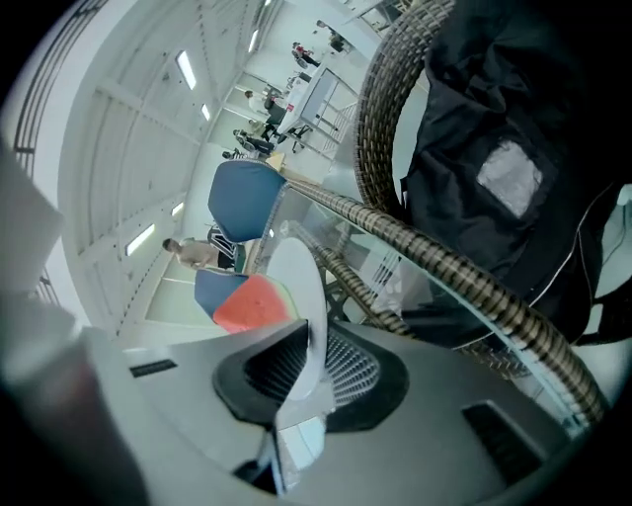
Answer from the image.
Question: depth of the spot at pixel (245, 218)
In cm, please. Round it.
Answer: 69 cm.

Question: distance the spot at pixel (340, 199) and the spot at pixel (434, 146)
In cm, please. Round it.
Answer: 16 cm.

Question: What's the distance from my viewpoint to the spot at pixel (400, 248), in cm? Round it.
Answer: 7 cm.

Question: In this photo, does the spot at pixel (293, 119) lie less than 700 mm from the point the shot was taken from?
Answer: No.

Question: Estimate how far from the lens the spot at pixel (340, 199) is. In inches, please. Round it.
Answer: 5 in.

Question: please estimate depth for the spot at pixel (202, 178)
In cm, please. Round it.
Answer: 455 cm.

